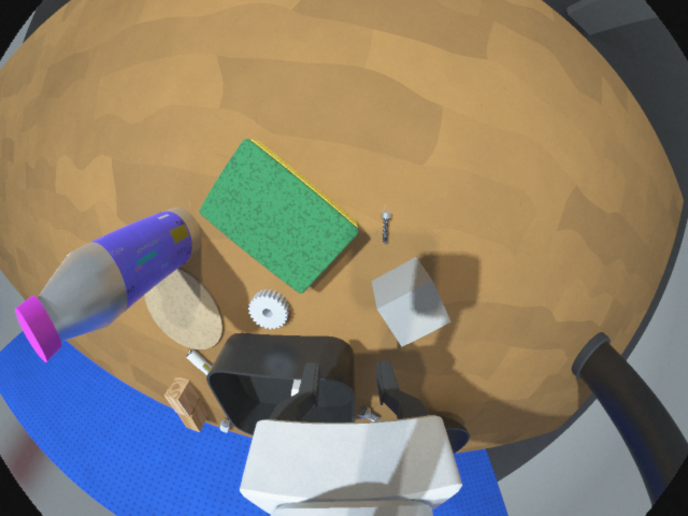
- Suppose you drive the end effector forward by 3 inches. Would you still come up short of the bin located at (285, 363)? Answer yes or no.
- no
- Suppose you drive the end effector forward by 4.6 inches. Would you still come up short of the gear? Answer yes or no.
- no
- Suppose you drive the end effector forward by 4 inches. Would you still come up short of point (131, 145)? Answer yes or no.
- no
- Suppose you drive the end effector forward by 5 inches. Would you still come up short of point (526, 183)? Answer yes or no.
- no
- Suppose you drive the end effector forward by 3.2 inches. Would you still come up short of the sponge located at (277, 215)? Answer yes or no.
- no
- Suppose you drive the end effector forward by 1 inch. Would you still come up short of the coaster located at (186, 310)? Answer yes or no.
- yes
- Quick one: depth of the bottle? Answer in inches.
- 3.4 inches
